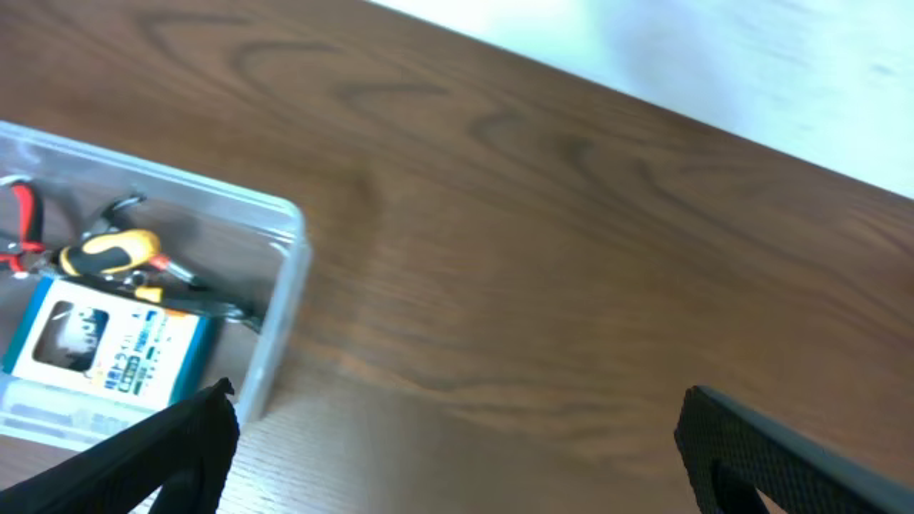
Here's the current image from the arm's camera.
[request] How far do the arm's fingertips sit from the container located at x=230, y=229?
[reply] 37.9 cm from the fingertips.
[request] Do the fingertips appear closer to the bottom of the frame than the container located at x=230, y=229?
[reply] Yes.
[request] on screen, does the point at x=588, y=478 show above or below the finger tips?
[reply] The point at x=588, y=478 appears below the finger tips in the picture.
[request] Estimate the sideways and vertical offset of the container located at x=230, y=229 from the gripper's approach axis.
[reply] In the gripper frame, pointing the fingers straight at the container located at x=230, y=229 calls for a shift of 20.1 cm left and 7.9 cm down.
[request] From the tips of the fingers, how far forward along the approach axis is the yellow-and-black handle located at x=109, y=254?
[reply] About 24.9 cm.
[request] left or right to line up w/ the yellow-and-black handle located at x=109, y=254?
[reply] Going by the photo, left.
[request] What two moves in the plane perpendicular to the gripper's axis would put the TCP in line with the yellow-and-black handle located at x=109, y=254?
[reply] The gripper should go 26.7 cm left and 7.6 cm down.
